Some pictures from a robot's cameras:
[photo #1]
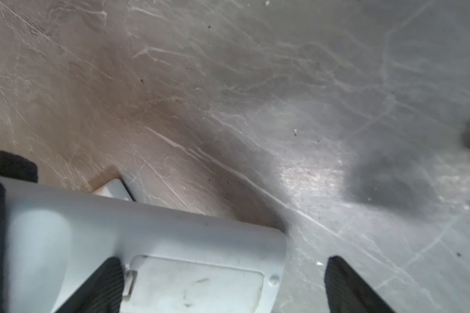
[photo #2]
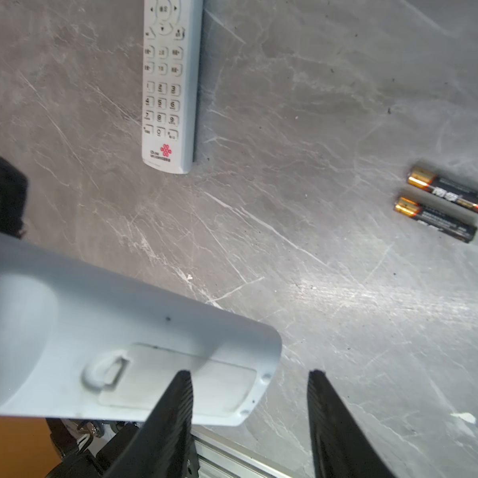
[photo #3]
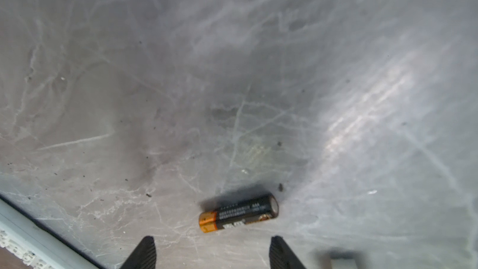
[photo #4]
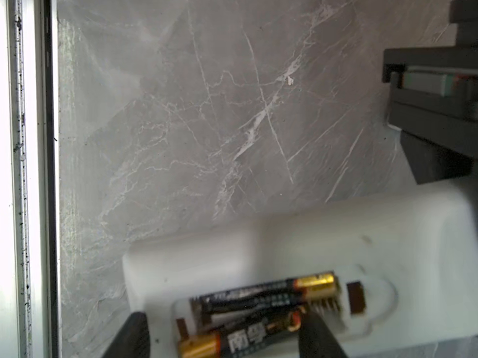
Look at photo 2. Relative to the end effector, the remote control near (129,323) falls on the left.
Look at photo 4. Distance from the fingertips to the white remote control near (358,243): four centimetres.
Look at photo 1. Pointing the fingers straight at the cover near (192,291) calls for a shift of one centimetre to the left and two centimetres down.
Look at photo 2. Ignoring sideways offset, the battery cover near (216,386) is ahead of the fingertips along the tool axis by one centimetre.
